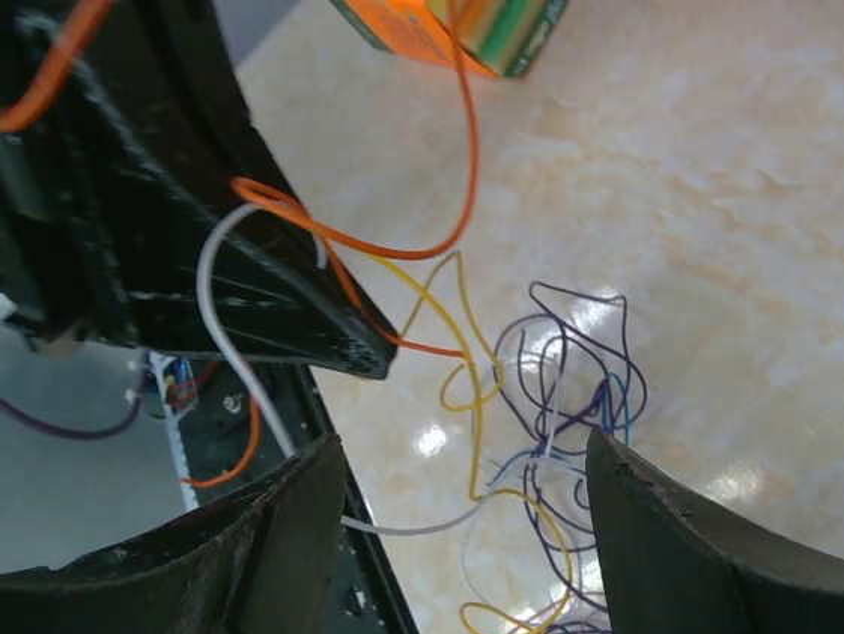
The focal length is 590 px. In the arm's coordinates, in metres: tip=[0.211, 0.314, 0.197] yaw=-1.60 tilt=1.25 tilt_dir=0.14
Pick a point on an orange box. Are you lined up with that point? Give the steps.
Orange box: pixel (396, 26)
Spot straight below the gripper: (631, 510)
Offset right in the picture ≈ -0.125 m
Offset up in the picture ≈ 0.339 m
Picture right, in the arm's axes = (cos(yaw), sin(yaw)) = (cos(-1.60), sin(-1.60)) = (-0.029, -1.000)
Picture up, in the arm's axes = (-sin(yaw), cos(yaw)) = (1.000, -0.029)
Move = offset right * picture right + offset up * picture up = -0.125 * (-0.029, -1.000) + 0.339 * (1.000, -0.029) = (0.343, 0.115) m
Target = tip + move = (0.211, 0.314) + (0.343, 0.115) = (0.554, 0.429) m
Distance to move = sqrt(0.343^2 + 0.115^2) = 0.362 m
Lined up (within 0.02 m)? 0.362 >= 0.02, so no
